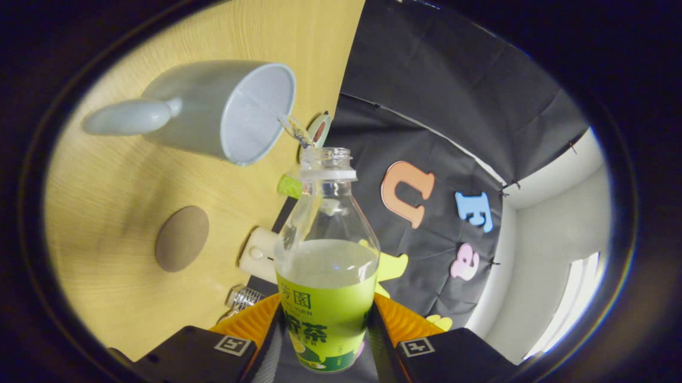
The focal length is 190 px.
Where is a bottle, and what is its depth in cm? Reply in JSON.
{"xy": [326, 248], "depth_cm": 9.0}
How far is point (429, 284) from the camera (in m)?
0.845
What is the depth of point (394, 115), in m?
0.871
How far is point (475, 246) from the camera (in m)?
0.920
